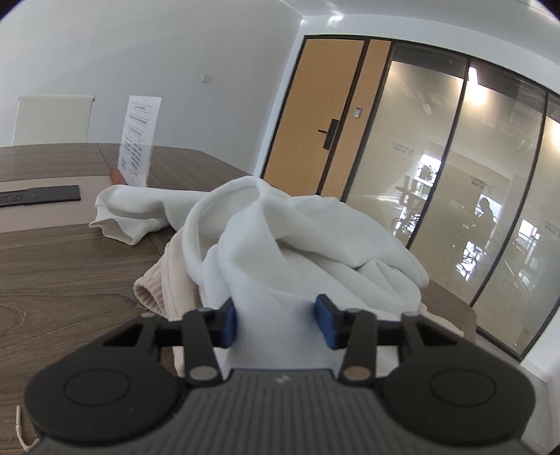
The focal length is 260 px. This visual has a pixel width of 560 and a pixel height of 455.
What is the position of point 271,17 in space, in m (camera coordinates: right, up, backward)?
(-0.130, 2.590, -2.245)

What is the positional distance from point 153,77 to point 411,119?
2413 mm

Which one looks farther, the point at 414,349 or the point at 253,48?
the point at 253,48

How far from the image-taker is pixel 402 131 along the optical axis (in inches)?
83.73

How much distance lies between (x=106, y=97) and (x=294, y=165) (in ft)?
7.021

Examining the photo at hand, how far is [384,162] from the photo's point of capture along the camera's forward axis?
2299mm

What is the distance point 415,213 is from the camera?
7.168 ft

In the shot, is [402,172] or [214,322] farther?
[402,172]

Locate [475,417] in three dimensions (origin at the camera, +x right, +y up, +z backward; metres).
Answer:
(0.041, -0.038, -0.035)

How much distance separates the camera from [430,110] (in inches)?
75.46

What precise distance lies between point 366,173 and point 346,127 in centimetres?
51.7

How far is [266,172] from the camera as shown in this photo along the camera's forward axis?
10.618ft

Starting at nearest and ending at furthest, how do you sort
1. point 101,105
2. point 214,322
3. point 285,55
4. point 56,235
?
point 214,322
point 56,235
point 101,105
point 285,55

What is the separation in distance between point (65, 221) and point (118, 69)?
79.22 inches

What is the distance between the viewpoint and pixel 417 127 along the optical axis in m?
2.030

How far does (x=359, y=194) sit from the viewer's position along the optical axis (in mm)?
2525

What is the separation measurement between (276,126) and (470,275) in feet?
8.943

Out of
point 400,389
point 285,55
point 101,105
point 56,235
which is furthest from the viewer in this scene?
point 285,55

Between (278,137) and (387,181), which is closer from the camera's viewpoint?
(387,181)

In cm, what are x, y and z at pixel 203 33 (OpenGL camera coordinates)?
(-77.6, 203.6, -191.0)

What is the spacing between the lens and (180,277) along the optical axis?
0.290 metres

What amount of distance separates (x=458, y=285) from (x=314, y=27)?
10.814 ft

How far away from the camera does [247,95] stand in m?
2.656
